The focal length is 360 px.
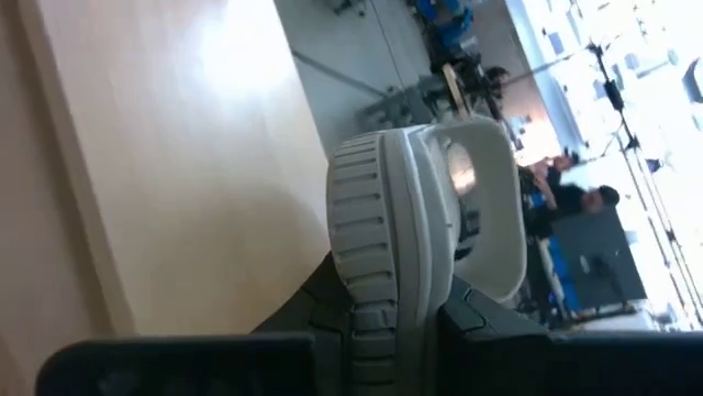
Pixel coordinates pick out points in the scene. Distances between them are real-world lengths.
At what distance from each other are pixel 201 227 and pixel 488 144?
151mm

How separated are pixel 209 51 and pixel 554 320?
317.1 centimetres

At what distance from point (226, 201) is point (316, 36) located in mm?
2995

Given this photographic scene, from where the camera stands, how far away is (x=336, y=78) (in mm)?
2973

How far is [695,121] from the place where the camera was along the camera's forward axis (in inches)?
135.21

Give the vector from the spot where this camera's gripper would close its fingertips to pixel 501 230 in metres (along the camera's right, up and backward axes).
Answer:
(0.070, 0.000, -0.080)

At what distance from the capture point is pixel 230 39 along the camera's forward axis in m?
0.243

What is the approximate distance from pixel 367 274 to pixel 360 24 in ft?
14.218

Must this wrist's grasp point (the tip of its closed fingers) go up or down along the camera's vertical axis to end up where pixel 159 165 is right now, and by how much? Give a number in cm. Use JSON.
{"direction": "up", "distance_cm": 3.3}

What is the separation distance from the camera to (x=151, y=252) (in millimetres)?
150

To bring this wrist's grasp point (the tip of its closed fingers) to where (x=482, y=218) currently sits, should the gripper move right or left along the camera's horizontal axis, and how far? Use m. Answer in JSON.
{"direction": "right", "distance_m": 0.061}

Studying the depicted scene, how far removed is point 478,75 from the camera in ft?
9.428

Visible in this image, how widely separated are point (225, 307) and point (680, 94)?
4765 millimetres

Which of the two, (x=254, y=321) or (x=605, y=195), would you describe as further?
(x=605, y=195)

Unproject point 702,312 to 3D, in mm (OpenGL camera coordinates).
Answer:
(3549, -1176, -3563)

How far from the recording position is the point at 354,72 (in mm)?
3361

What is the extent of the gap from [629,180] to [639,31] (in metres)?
1.507

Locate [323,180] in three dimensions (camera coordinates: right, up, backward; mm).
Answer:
(-21, 12, -298)

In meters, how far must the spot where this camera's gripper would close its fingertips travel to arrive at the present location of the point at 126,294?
0.102

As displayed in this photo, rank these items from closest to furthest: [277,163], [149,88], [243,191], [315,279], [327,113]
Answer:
[315,279]
[149,88]
[243,191]
[277,163]
[327,113]

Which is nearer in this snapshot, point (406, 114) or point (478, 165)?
point (478, 165)

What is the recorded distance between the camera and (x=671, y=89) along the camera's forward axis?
3480mm

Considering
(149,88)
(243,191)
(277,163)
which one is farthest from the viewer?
(277,163)

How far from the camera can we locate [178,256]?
0.160 meters

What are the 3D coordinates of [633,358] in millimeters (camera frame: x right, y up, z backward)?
(29, -16, -36)

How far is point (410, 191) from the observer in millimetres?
81

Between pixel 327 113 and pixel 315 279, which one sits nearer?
pixel 315 279
